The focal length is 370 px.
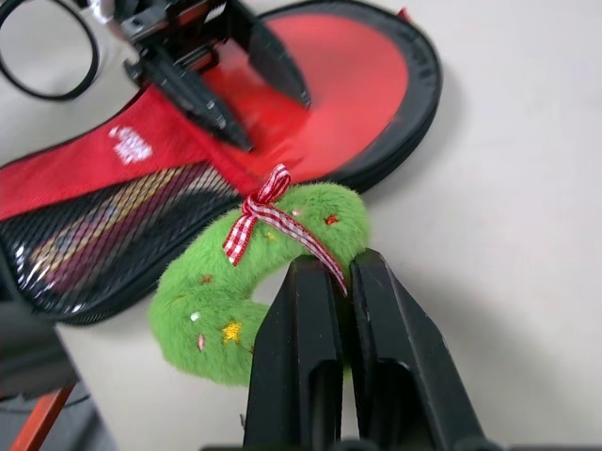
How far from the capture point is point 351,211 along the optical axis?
0.099 metres

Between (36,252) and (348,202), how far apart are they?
0.574 feet

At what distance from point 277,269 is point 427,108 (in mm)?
152

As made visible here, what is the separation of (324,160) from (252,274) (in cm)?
10.9

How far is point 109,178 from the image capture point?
0.680 feet

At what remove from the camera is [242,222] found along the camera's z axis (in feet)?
0.353

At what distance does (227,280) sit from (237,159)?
0.365 feet

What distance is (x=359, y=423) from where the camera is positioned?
6.8cm

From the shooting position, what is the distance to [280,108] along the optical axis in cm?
21.9

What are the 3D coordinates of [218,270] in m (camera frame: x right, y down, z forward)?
(-0.022, 0.013, 0.107)

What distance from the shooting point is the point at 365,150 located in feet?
0.658

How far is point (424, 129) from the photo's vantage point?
0.209 m

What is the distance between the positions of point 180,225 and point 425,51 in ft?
0.605

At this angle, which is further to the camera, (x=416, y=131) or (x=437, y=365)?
(x=416, y=131)

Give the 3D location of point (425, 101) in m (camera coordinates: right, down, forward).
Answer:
(0.074, -0.071, 0.212)

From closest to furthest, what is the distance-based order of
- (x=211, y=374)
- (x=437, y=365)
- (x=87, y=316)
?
(x=437, y=365)
(x=211, y=374)
(x=87, y=316)

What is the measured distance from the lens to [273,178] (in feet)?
0.379

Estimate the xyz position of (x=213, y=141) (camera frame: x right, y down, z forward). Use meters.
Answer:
(-0.046, -0.046, 0.206)

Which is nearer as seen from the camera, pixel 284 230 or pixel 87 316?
pixel 284 230

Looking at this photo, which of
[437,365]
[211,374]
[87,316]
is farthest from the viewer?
[87,316]

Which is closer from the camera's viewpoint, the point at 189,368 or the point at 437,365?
the point at 437,365

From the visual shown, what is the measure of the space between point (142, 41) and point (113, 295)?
13.2 centimetres

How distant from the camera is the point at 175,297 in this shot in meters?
0.110
